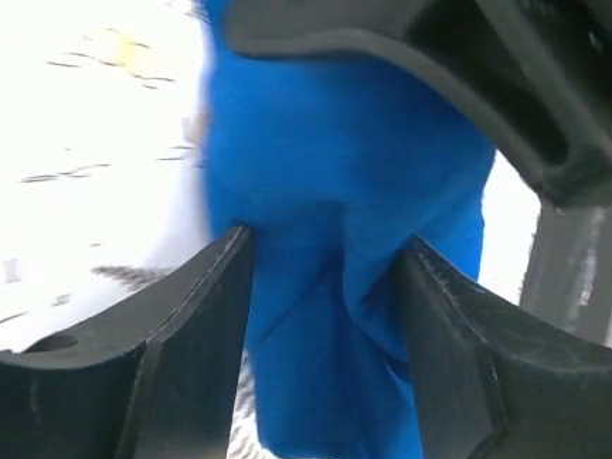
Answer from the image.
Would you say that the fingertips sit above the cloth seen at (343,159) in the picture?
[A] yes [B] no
B
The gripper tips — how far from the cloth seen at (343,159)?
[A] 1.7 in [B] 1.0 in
B
